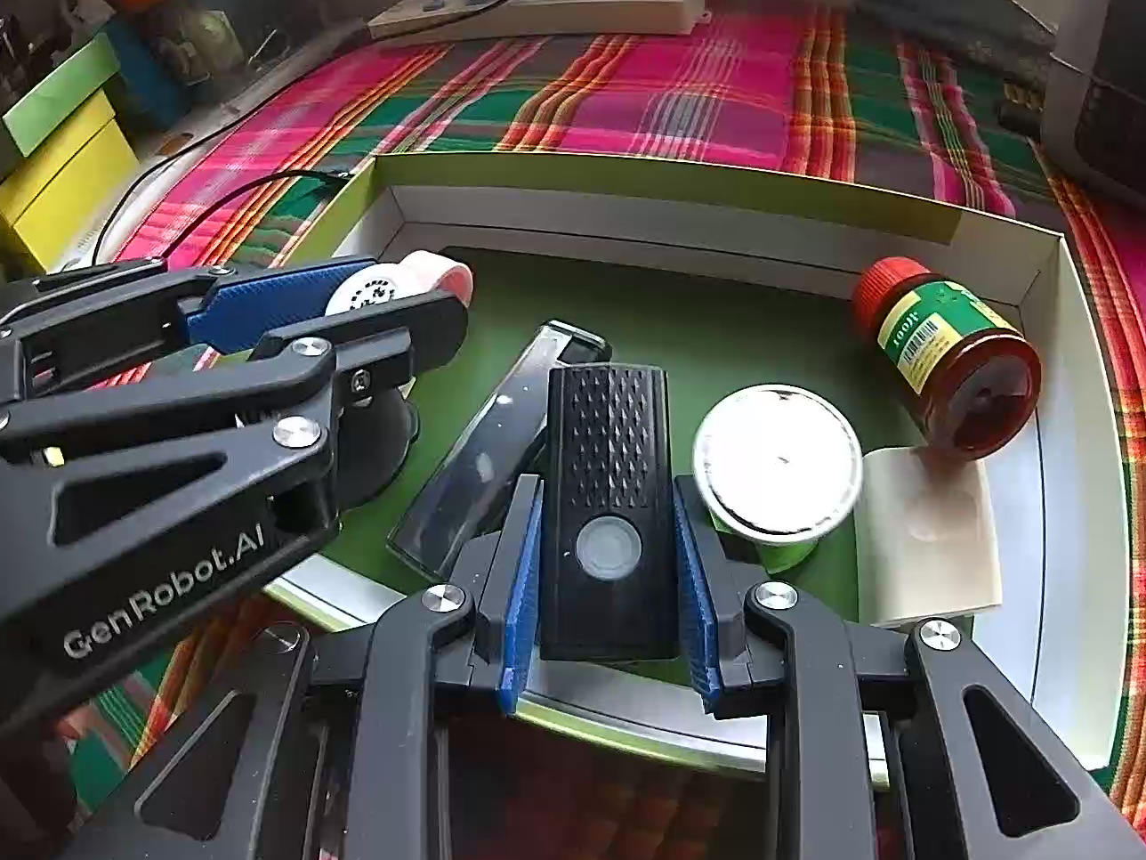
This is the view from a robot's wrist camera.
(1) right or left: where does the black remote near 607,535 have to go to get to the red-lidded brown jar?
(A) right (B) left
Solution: A
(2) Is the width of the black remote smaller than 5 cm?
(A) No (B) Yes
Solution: B
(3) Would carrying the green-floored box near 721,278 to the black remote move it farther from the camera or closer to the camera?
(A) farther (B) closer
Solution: B
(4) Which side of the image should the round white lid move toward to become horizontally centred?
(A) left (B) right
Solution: A
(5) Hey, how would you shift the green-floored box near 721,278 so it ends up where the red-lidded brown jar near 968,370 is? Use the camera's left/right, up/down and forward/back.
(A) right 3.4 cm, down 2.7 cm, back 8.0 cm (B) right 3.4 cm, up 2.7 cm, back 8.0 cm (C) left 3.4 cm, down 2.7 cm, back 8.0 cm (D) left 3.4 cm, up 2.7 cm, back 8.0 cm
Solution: A
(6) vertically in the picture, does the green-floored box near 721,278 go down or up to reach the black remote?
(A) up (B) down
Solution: B
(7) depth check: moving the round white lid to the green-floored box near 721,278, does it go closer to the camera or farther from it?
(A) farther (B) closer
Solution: A
